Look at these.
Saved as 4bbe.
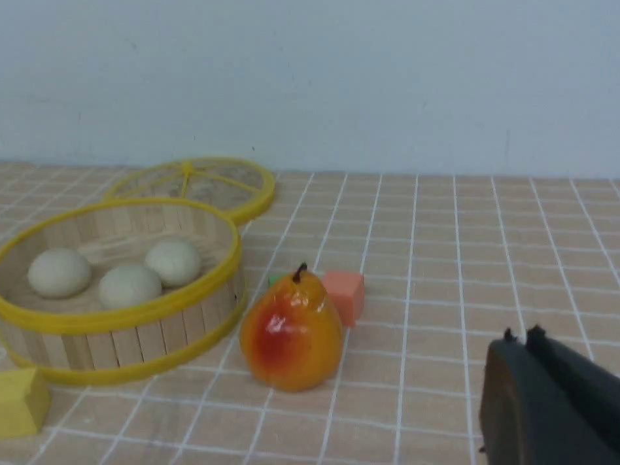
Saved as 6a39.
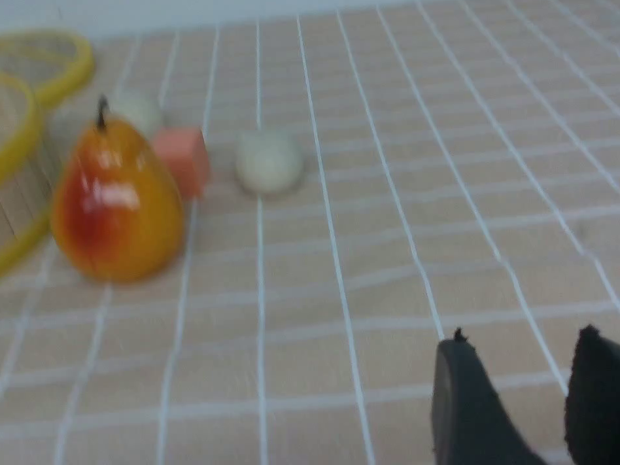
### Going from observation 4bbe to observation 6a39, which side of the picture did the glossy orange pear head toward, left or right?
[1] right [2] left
2

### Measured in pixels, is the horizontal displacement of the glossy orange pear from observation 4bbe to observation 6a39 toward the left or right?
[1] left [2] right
1

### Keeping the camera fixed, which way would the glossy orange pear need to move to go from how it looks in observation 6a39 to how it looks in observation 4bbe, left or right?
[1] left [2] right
2

